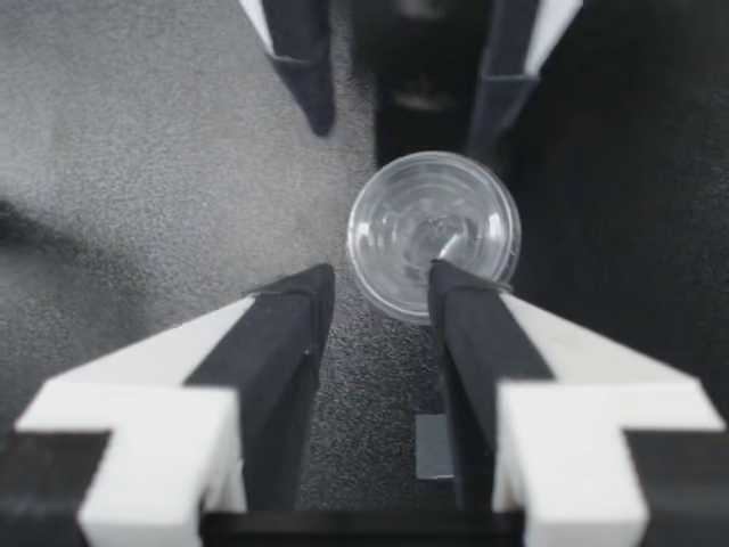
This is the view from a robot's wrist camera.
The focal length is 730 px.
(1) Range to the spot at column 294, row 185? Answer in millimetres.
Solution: 238 mm
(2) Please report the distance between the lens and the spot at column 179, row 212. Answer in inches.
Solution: 9.7 in
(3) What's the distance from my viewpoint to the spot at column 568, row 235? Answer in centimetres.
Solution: 21.2 cm
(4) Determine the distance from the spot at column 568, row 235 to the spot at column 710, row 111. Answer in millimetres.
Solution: 53 mm
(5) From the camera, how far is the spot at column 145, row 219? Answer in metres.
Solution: 0.250 m
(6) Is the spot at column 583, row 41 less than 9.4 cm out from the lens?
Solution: nope
